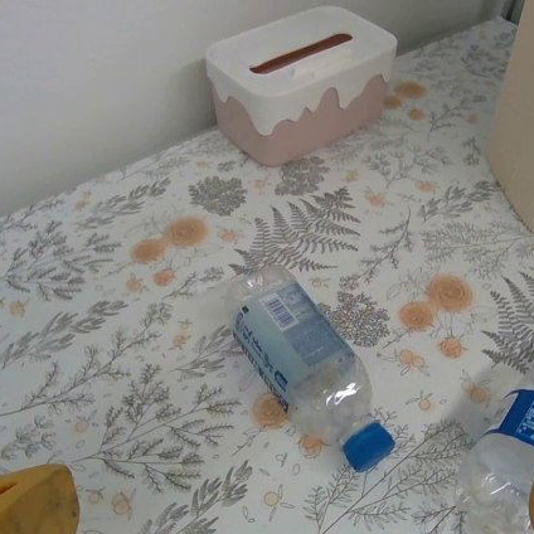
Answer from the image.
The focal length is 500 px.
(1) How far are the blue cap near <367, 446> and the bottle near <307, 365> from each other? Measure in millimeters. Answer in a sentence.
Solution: The blue cap near <367, 446> and the bottle near <307, 365> are 64 mm apart.
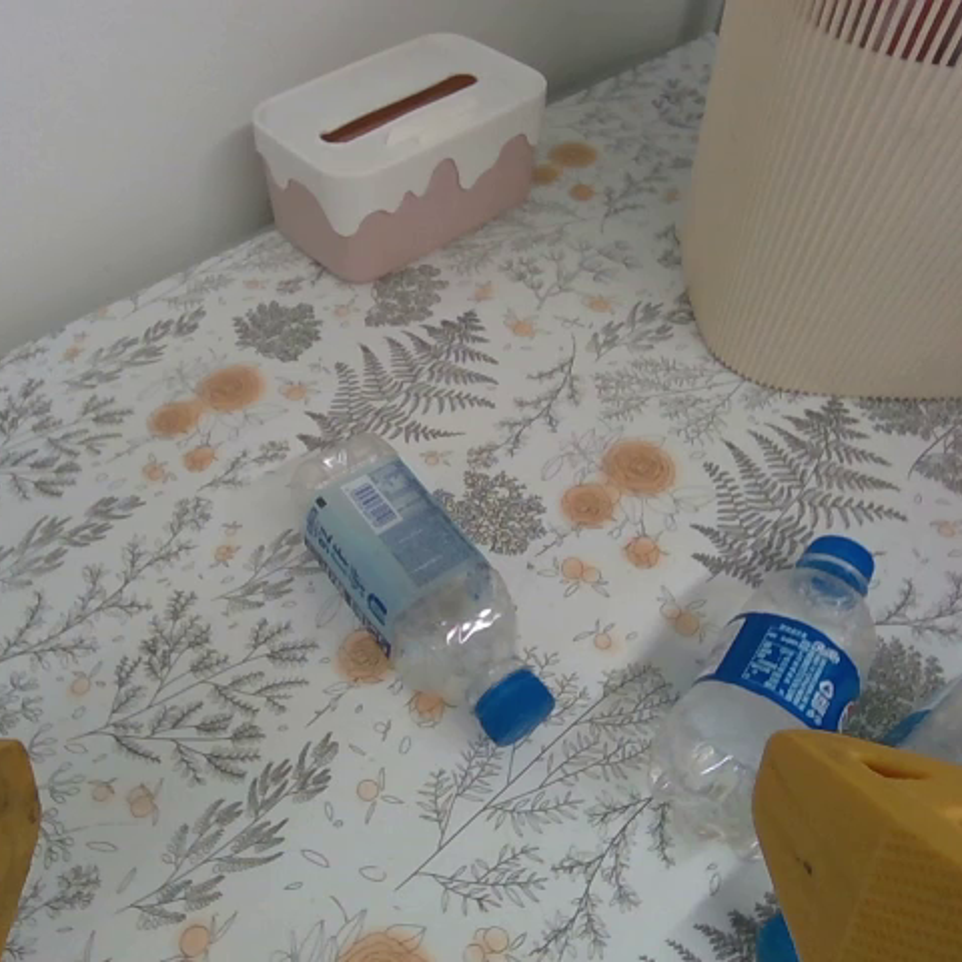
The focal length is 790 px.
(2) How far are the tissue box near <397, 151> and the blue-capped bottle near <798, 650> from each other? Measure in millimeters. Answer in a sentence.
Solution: The tissue box near <397, 151> and the blue-capped bottle near <798, 650> are 371 mm apart.
